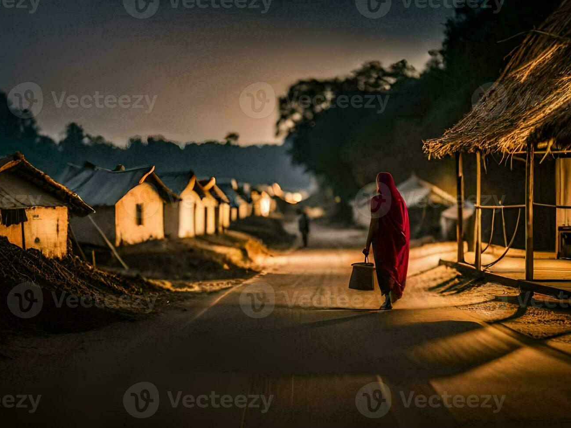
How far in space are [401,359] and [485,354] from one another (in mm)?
943

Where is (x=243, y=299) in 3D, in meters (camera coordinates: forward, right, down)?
(9.49, -0.80, 1.65)

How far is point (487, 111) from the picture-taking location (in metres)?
9.90

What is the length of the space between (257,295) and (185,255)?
274 inches

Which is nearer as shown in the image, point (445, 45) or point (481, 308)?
point (481, 308)

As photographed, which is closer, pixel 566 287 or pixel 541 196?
pixel 566 287

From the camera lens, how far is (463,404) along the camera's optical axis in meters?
4.02

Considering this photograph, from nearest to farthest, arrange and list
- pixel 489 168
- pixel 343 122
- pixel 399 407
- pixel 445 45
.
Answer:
pixel 399 407, pixel 489 168, pixel 445 45, pixel 343 122

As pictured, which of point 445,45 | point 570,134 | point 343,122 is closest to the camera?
point 570,134

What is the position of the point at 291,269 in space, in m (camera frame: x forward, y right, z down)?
(15.73, 0.20, 1.77)

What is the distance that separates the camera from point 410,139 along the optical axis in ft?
113

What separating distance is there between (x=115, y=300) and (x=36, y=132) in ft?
129

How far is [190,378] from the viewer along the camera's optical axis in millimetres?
4711

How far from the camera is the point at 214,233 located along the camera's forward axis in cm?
2633

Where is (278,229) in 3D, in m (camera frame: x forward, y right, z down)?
(34.66, -0.52, 1.10)

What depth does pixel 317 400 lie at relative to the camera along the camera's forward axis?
4.15 meters

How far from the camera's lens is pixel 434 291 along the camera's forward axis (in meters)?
10.3

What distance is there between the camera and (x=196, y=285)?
1184 centimetres

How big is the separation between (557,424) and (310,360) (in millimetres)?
2337

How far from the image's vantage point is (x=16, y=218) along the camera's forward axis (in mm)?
9341

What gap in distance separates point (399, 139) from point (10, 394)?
33983mm

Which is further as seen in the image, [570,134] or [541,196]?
[541,196]

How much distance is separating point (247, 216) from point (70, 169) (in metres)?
23.5
